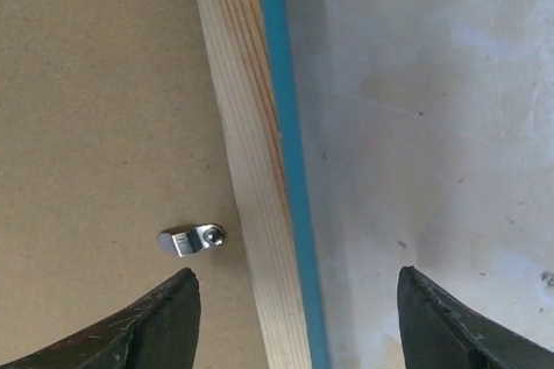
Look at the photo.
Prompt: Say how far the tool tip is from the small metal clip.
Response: About 3.7 centimeters

